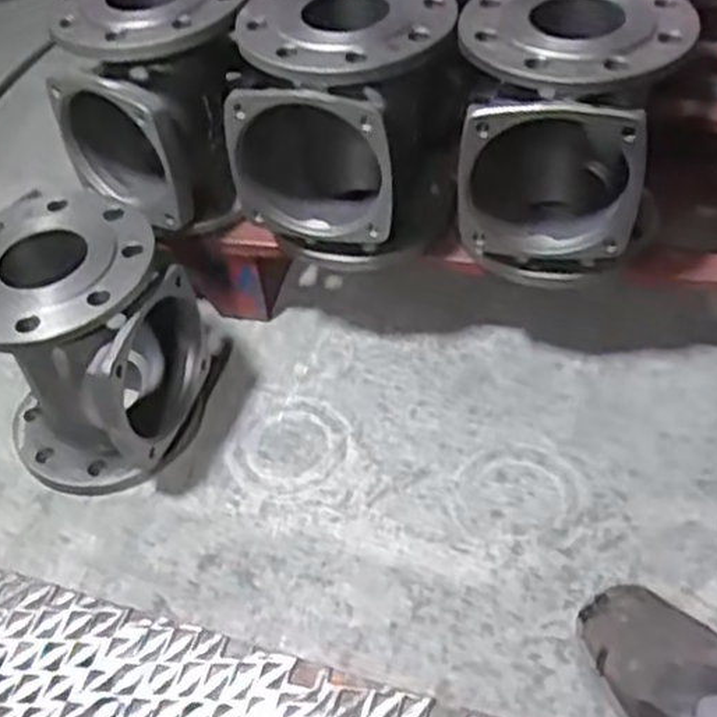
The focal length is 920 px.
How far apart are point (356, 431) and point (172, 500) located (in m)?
0.196

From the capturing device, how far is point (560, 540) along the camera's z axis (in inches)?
33.12

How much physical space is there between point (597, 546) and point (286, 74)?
1.635 ft

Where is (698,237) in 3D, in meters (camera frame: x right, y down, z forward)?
(0.408, -0.145, 1.108)

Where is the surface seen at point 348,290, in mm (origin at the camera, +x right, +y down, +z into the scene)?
(-12, -79, 1063)

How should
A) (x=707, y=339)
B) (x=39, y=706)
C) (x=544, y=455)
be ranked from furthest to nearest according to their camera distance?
(x=707, y=339) > (x=544, y=455) > (x=39, y=706)

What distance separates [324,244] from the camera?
89.1cm

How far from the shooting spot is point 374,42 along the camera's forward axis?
752 mm

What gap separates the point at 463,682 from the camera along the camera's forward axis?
0.755m

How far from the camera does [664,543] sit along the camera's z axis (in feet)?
2.749

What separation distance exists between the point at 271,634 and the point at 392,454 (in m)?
0.216

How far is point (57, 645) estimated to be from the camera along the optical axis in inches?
22.70

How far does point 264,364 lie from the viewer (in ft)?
3.307

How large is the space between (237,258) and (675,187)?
491 millimetres

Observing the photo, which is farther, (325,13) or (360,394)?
(360,394)

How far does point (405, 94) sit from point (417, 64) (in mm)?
31

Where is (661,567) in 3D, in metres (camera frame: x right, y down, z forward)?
(0.269, 0.185, 0.820)

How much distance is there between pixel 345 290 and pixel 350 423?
187mm

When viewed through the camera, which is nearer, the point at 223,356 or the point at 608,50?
the point at 608,50

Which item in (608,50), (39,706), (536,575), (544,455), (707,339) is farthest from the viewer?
(707,339)

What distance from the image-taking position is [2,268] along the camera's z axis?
2.568 feet

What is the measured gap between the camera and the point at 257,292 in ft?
3.373
